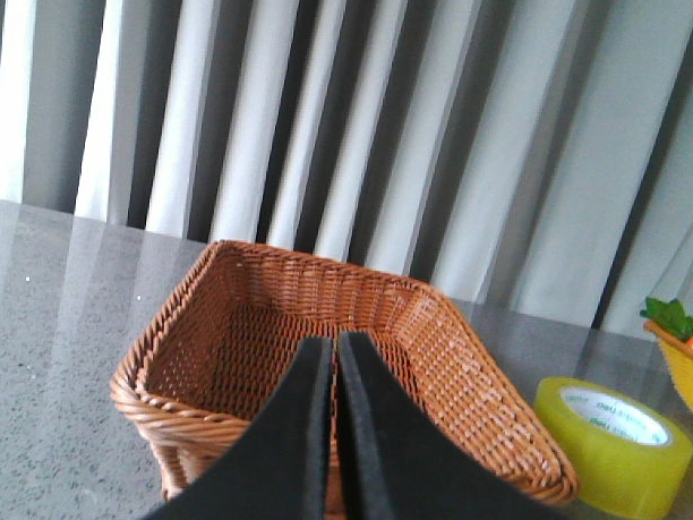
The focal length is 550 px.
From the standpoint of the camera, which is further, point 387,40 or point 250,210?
point 250,210

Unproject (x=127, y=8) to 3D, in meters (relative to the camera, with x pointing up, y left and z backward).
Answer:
(0.304, 0.265, -0.661)

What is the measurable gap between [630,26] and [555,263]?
1.088 feet

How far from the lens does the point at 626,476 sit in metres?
0.382

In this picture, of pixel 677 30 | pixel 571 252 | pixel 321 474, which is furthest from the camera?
pixel 571 252

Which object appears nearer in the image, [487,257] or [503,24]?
[503,24]

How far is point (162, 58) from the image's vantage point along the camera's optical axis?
0.722 m

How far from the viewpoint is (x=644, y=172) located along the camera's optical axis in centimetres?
77.7

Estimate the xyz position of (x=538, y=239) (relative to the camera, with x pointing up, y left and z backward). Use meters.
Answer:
(0.030, -0.281, -0.815)

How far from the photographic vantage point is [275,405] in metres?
0.084

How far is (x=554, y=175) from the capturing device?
78.6 cm

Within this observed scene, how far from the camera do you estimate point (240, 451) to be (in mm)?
73

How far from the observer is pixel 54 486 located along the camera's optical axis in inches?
11.43

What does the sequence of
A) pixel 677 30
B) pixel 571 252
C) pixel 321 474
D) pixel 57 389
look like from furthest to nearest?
pixel 571 252 > pixel 677 30 > pixel 57 389 > pixel 321 474

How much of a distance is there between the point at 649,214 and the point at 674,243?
0.181ft

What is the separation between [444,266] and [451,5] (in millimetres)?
361

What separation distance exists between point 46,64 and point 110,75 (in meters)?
0.080

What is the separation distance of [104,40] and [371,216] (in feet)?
1.355

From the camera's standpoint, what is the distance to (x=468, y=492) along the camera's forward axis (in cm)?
6.5

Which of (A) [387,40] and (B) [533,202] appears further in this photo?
(B) [533,202]

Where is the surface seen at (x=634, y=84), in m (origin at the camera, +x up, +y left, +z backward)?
(0.232, -0.380, -0.730)

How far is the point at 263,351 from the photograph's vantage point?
0.467 m

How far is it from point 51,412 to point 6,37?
53.7cm
